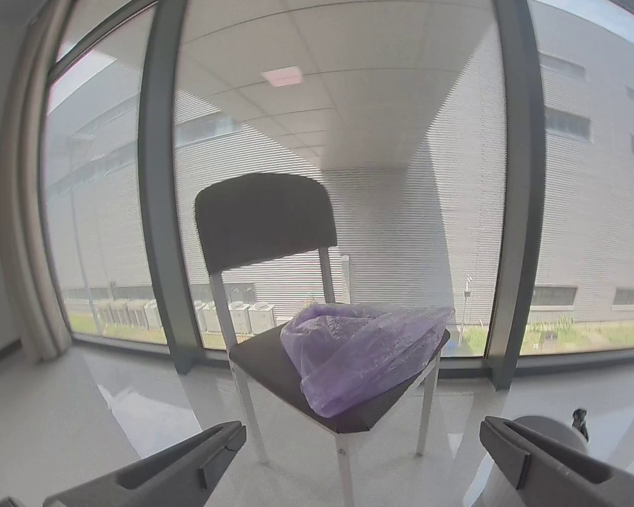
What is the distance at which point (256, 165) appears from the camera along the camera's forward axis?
103.6 centimetres

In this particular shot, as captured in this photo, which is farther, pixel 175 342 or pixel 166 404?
pixel 175 342

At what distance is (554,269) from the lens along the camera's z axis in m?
0.796

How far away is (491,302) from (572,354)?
57.3 cm

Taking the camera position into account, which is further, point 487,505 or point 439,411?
point 439,411

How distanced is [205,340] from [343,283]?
796 millimetres

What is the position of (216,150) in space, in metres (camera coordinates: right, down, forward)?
(-0.432, -0.447, 1.067)

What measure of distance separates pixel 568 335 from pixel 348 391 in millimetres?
1247

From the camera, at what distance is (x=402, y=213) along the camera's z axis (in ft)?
3.067

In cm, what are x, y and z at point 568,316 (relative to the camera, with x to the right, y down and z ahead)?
(112.8, 23.9, 79.5)

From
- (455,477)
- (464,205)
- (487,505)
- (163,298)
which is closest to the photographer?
(487,505)

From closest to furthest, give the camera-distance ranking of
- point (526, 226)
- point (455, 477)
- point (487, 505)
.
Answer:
point (487, 505) < point (455, 477) < point (526, 226)

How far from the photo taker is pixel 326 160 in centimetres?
96.3

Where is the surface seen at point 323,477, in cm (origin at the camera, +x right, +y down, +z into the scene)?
(-0.2, 62.2, 55.6)

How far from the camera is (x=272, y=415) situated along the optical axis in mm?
833

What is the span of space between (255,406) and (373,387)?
0.772m

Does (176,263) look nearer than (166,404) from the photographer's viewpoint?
No

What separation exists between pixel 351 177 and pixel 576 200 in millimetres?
933

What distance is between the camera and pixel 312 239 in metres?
0.708

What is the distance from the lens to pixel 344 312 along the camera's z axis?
19.56 inches

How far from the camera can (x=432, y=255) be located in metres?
0.931

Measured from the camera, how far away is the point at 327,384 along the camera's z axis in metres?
0.307

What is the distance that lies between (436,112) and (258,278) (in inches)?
37.80
